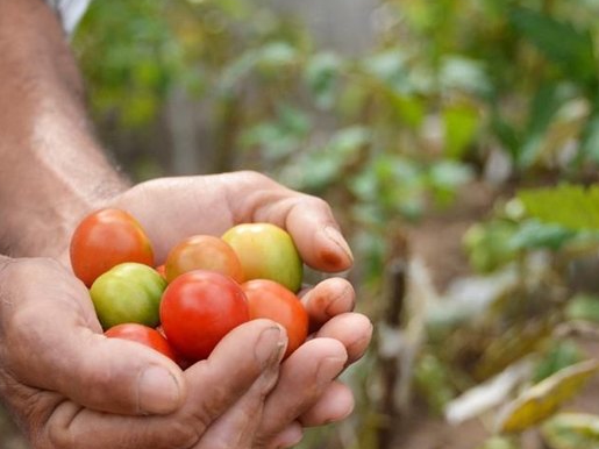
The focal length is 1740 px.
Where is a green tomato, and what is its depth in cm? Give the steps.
Location: (266, 254)
Edges: (230, 228), (301, 279)
Apparent span = √((301 - 230)² + (279 - 228)²) = 87 px
Real span ≈ 4.3 cm
Distance from the camera = focal length × real span / apparent span = 1740 × 4.3 / 87 = 86.0 cm
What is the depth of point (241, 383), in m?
0.72
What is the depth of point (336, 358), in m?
0.75
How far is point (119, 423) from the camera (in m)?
0.71
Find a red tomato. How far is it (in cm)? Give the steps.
Location: (201, 312)
Edges: (171, 346), (230, 278)
Apparent span = √((230 - 171)² + (346 - 278)²) = 90 px
Real span ≈ 4.0 cm
Distance from the camera = focal length × real span / apparent span = 1740 × 4.0 / 90 = 77.3 cm
